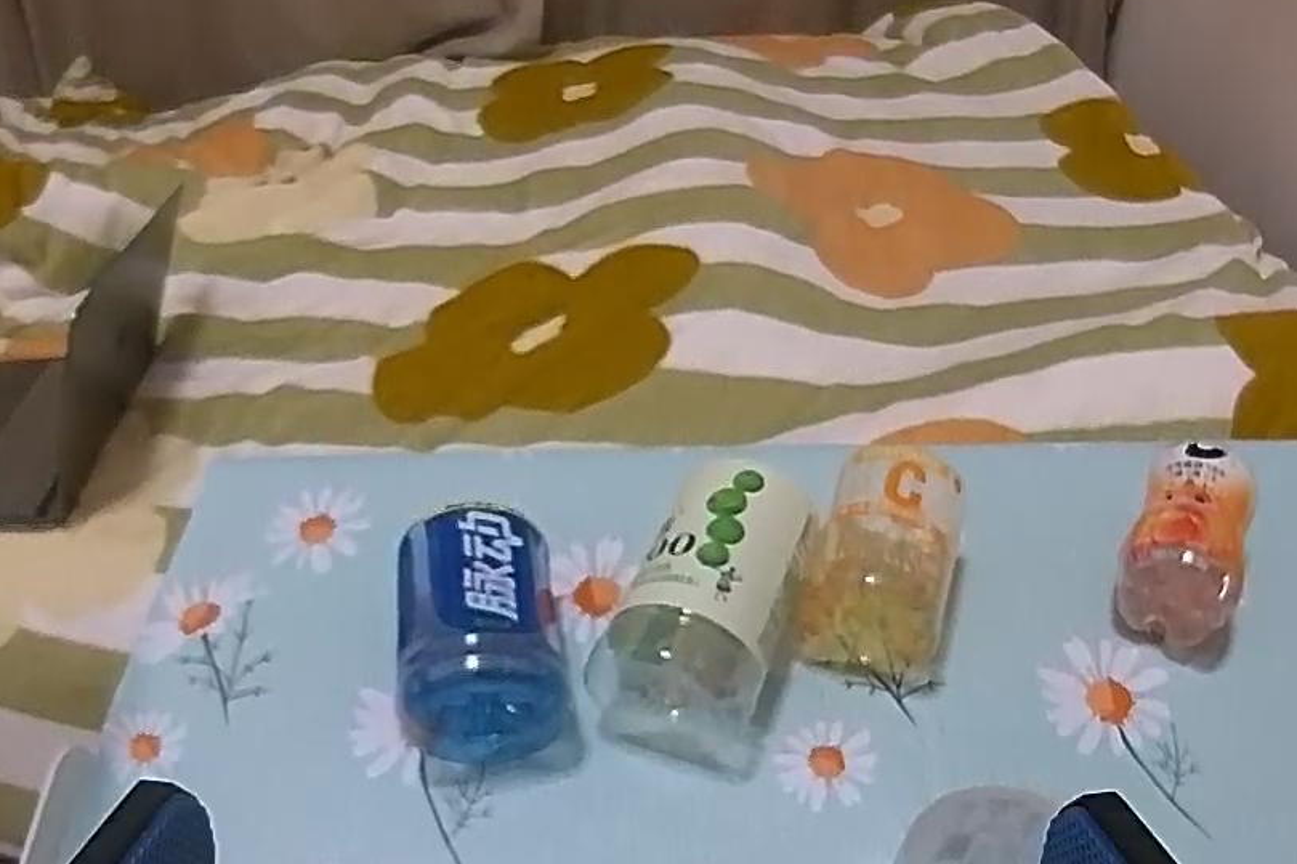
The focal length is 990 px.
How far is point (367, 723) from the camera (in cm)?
39.4
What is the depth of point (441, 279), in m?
0.978
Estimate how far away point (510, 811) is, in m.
0.366
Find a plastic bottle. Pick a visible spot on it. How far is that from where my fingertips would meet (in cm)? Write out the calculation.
Where the fingertips would meet: at (632, 767), depth ≈ 13.1 cm
Plastic bottle: at (680, 669), depth ≈ 35.4 cm
Ahead = object depth − fingertip depth = 35.4 − 13.1 = 22.3 cm
Right of the fingertips ≈ 1.7 cm
Down from the fingertips ≈ 2.3 cm
Straight-line distance = √(ahead² + right² + down²) = √(22.3² + 1.7² + 2.3²) = 22.5 cm
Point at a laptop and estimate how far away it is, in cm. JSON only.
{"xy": [12, 460], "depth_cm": 79.5}
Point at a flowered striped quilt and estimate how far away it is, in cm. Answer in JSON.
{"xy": [921, 222], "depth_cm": 100.3}
